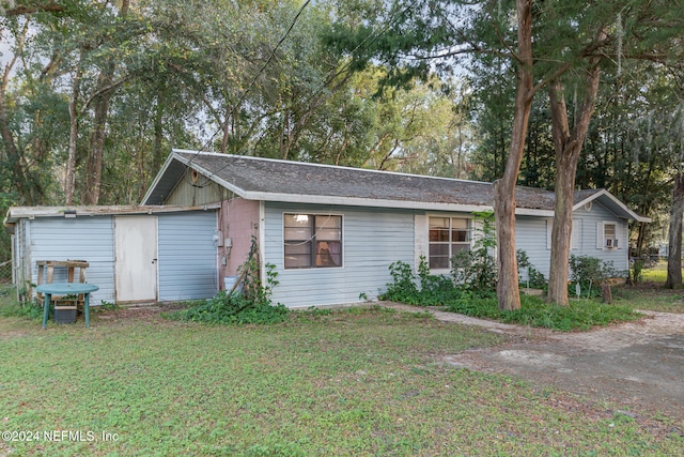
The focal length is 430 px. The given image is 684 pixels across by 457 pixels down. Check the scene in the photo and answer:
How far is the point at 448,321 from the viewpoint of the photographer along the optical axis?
7551 millimetres

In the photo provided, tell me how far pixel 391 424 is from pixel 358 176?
343 inches

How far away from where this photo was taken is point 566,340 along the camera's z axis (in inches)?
244

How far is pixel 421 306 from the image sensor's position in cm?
919

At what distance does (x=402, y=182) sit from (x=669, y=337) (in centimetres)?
688

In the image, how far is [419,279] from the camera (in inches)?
408

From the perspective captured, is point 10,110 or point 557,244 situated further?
point 10,110

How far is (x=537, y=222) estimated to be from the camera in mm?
12727

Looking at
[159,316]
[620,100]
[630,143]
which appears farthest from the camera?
[630,143]

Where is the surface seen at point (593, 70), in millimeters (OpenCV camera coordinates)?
(4350, -2734, 7359)

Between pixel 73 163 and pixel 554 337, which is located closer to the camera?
pixel 554 337

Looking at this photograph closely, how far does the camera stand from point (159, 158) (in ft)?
62.7

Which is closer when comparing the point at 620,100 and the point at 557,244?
the point at 557,244

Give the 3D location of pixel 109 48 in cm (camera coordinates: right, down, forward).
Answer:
(-624, -482, 1142)

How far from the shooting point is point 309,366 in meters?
4.69

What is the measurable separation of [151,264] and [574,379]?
8.19m

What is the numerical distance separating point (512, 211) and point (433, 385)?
189 inches

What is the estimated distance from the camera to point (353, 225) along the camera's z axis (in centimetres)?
937

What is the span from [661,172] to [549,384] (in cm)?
1607

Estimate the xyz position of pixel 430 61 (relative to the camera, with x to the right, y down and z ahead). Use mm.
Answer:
(1723, -3258, 8320)

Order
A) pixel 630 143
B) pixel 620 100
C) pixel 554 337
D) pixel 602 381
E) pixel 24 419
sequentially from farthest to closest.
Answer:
1. pixel 630 143
2. pixel 620 100
3. pixel 554 337
4. pixel 602 381
5. pixel 24 419

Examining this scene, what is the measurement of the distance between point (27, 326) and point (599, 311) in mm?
9906

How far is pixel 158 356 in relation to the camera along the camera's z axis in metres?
5.03
